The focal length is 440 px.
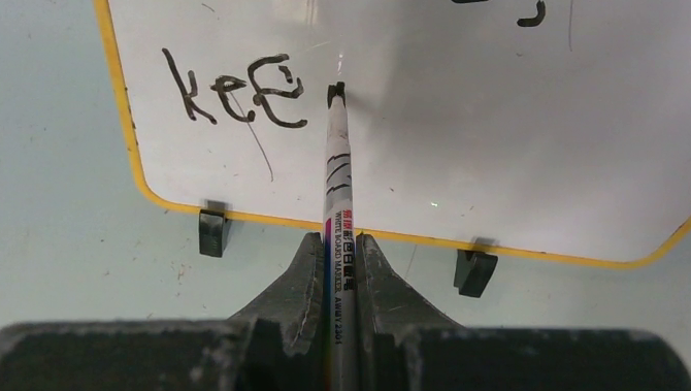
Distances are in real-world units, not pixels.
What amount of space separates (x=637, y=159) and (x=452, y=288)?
4.83 inches

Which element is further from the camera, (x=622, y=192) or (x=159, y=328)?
(x=622, y=192)

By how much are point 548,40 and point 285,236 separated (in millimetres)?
173

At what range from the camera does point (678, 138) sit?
0.190 m

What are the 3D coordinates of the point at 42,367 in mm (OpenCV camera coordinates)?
(-22, 13, 33)

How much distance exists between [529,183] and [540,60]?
0.064 metres

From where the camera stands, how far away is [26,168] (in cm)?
26.1

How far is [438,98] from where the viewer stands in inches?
7.28

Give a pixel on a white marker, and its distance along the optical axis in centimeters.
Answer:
[338, 203], 13.2 centimeters

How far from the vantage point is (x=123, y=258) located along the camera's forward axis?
0.260 metres

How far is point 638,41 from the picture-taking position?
0.532 feet

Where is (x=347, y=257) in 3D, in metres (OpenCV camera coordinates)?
(0.000, 0.016, 0.118)

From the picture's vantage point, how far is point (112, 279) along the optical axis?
0.258 m

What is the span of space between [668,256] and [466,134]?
0.624ft

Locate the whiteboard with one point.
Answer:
(523,130)

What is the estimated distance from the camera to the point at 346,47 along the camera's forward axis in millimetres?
172

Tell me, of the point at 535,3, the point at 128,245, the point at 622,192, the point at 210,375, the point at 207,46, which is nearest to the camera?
the point at 210,375

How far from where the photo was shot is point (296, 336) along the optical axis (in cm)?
7.0

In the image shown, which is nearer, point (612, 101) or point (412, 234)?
point (612, 101)
